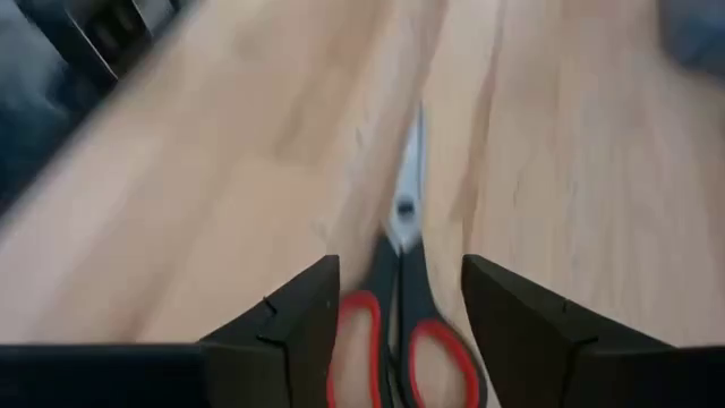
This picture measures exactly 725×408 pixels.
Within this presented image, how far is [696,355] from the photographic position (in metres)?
0.039

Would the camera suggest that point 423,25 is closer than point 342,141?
No

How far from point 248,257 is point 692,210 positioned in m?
0.267

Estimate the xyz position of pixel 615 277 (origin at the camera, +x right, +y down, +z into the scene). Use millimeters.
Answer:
(139, 39, 200)

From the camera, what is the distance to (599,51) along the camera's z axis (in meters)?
0.292

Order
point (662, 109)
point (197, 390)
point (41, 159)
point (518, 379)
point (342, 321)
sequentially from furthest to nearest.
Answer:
point (662, 109), point (41, 159), point (342, 321), point (518, 379), point (197, 390)

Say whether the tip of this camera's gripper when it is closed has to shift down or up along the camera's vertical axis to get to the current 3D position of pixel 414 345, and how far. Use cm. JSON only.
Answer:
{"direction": "down", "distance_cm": 4.6}

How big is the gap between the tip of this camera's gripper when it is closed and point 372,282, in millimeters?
73

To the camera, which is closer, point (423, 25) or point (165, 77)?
point (165, 77)

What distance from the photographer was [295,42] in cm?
26.5

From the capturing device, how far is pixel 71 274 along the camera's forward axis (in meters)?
0.176

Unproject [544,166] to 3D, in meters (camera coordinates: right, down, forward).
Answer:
(0.115, -0.025, 0.231)

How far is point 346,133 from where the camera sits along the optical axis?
230 millimetres

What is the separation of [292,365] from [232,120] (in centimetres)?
19.6

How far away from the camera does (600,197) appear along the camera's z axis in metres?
0.224

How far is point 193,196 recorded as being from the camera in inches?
7.89

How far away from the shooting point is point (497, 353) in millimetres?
84

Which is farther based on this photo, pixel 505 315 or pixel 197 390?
pixel 505 315

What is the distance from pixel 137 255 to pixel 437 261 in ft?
0.502

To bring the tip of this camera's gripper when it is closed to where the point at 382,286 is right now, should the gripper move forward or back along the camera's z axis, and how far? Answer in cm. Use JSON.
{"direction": "forward", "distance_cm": 6.9}

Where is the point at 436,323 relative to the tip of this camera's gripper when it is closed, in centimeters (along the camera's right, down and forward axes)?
(2.5, 3.7, 6.5)

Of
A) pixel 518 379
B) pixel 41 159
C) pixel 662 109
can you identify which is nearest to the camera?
pixel 518 379

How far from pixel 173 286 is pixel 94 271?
4.0cm

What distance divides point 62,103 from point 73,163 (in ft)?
0.151

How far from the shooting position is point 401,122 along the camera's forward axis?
0.238 metres

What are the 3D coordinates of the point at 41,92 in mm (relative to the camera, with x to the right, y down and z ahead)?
(-195, -69, 220)

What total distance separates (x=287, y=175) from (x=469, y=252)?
111 millimetres
